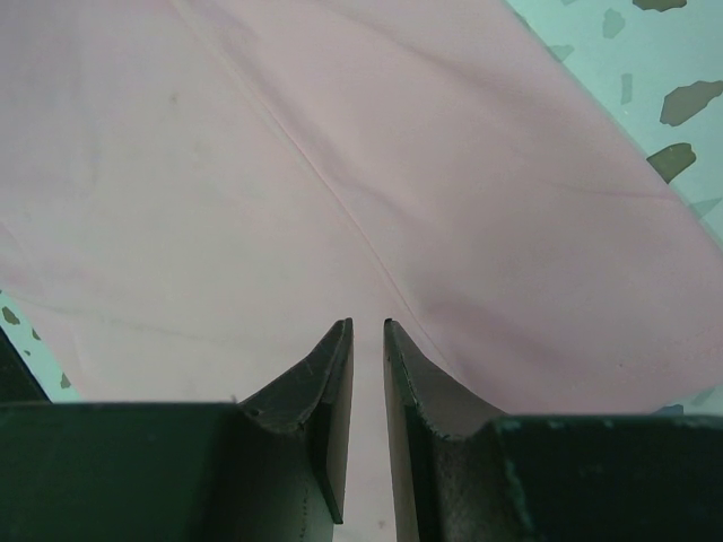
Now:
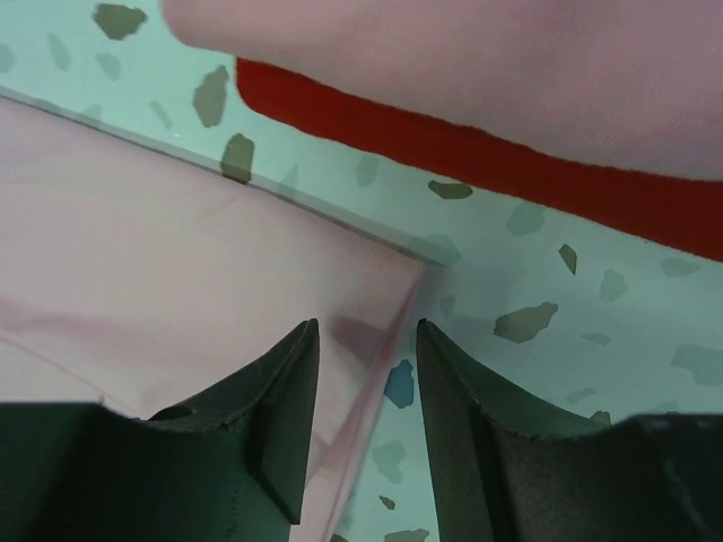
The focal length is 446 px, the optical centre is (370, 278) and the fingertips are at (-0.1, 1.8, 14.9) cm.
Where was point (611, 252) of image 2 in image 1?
out of view
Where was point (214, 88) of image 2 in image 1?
[697, 96]
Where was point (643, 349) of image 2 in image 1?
out of view
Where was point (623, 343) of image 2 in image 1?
out of view
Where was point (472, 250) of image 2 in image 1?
out of view
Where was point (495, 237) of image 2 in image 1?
out of view
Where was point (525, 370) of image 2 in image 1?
out of view
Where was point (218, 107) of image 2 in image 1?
[687, 113]
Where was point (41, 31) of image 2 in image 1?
out of view
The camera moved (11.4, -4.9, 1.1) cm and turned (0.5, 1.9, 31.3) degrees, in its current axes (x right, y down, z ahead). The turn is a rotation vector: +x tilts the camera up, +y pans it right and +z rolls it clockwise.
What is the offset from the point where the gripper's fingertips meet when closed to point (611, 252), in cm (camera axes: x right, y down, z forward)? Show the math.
Same point in image 1: out of view, so can't triangulate
Depth by eye ≈ 14.2 cm
Right of the camera = (x − centre x) × depth ÷ focal length = (611 − 370) × 14.2 ÷ 446 = 7.7 cm
Down from the camera = (y − centre y) × depth ÷ focal length = (252 − 278) × 14.2 ÷ 446 = -0.8 cm
From the fingertips = (right, down, depth) − fingertips = (7.7, -0.8, 14.2) − (-0.1, 1.8, 14.9) = (7.8, -2.6, -0.7) cm
If I closed now, would that point be between the fingertips? no
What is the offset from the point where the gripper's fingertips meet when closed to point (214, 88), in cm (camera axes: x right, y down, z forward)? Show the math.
Same point in image 1: (697, 96)
Lens distortion: small
With the camera's turn undone = (697, 96) rotated by (-0.5, -1.9, -31.3) degrees = (538, -32)
Disparity in x = 538 − 214 = 324 px
Pixels from centre = 538 − 370 = 168 px
Depth = (focal length × move right − pixels from centre × move ahead) ÷ disparity = (446 × 11.4 − 168 × 1.1) ÷ 324 = (5084.4 − 184.8) ÷ 324 = 4899.6 ÷ 324 = 15.1 cm
Right of the camera = (x − centre x) × depth ÷ focal length = (214 − 370) × 15.1 ÷ 446 = -5.3 cm
Down from the camera = (y − centre y) × depth ÷ focal length = (88 − 278) × 15.1 ÷ 446 = -6.4 cm
From the fingertips = (right, down, depth) − fingertips = (-5.3, -6.4, 15.1) − (-0.1, 1.8, 14.9) = (-5.2, -8.2, 0.2) cm
If I closed now, would that point be between the fingertips? no
